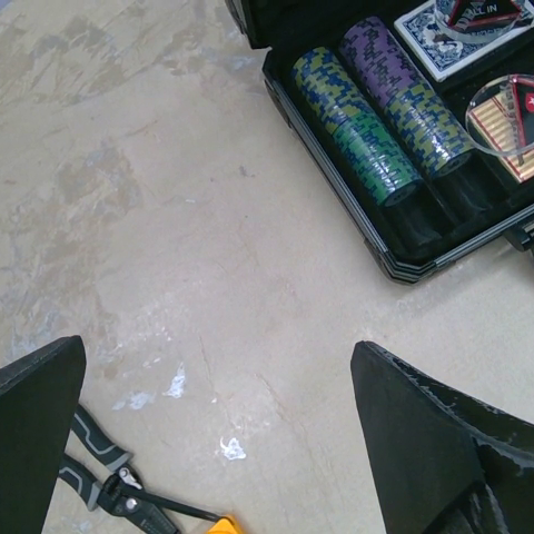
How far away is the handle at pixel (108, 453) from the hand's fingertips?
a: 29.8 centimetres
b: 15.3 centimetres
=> a
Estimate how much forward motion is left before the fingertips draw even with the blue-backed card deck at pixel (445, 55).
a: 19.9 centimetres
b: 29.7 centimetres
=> b
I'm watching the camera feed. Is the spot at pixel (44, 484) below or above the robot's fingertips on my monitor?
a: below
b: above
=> a
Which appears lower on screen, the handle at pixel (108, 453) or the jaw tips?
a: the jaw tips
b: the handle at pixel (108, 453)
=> b
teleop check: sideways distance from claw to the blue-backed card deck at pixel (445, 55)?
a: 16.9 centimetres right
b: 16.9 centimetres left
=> a
